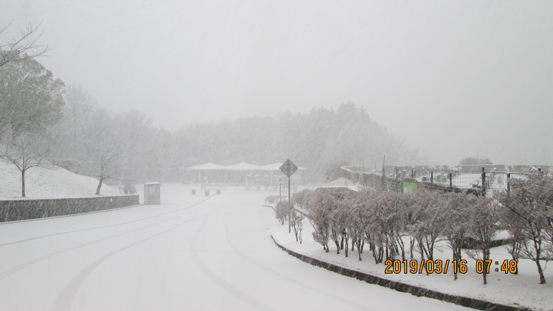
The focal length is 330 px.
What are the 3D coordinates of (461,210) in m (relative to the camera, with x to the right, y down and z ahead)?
(2.84, 0.85, 5.08)

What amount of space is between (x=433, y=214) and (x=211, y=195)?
29.6 m

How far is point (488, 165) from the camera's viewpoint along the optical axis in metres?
16.6

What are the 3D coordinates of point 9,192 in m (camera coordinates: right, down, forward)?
(-15.17, 2.09, 18.73)

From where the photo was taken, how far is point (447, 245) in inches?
222

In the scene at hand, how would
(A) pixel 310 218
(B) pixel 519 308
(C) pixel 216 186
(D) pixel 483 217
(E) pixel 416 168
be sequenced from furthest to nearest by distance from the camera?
(C) pixel 216 186
(E) pixel 416 168
(A) pixel 310 218
(D) pixel 483 217
(B) pixel 519 308

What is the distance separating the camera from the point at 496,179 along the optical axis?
8625 mm

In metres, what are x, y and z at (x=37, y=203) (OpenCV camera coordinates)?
(-10.58, 2.13, 14.58)

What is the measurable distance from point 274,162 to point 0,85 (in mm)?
45020

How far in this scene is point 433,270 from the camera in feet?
17.1

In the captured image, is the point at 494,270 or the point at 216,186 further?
the point at 216,186

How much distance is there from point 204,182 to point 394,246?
131 ft

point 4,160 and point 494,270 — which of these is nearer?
point 494,270

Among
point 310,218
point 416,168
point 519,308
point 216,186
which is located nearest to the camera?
point 519,308

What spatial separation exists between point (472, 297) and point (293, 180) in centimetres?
3407

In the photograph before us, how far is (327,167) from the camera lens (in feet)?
127

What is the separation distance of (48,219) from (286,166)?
11075mm

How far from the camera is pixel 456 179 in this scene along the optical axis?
10742 millimetres

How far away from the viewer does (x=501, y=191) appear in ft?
15.2

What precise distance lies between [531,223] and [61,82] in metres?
29.6

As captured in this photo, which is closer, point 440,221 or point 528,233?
point 528,233

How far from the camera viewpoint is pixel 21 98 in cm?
2044

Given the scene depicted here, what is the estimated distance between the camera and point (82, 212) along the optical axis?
1727 centimetres
